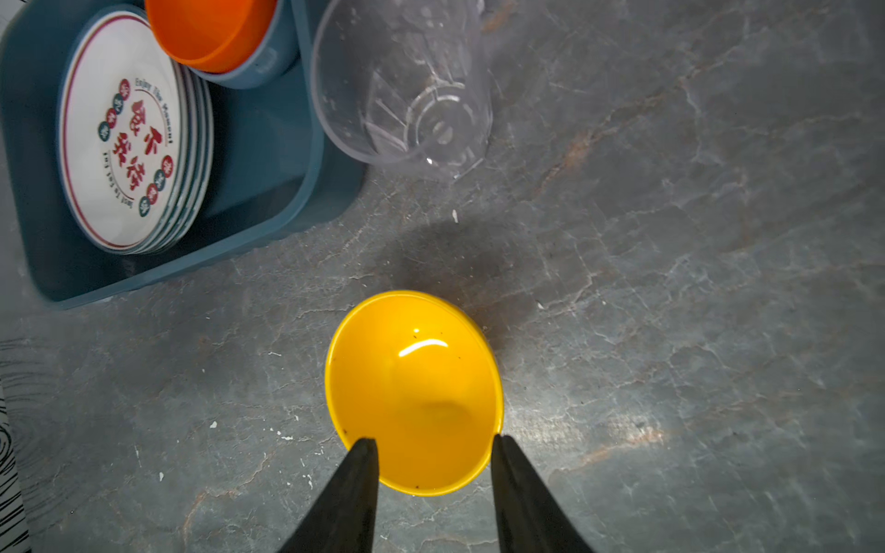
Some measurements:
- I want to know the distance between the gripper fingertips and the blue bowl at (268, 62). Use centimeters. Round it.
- ~26 cm.
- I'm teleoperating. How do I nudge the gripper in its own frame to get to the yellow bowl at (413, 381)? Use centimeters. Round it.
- 1 cm to the left / 7 cm down / 10 cm forward.
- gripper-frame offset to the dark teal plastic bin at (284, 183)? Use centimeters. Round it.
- 12 cm to the left / 3 cm up / 21 cm forward.
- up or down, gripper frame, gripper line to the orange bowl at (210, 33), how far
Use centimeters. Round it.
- 13 cm up.
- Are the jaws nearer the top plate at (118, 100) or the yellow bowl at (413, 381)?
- The yellow bowl.
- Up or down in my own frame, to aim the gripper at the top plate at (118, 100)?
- Up.
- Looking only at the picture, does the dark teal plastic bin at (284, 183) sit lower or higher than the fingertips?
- Higher.
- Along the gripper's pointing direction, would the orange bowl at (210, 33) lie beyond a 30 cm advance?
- No.
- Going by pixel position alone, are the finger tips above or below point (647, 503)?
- Above.
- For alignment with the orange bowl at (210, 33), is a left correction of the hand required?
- Yes.
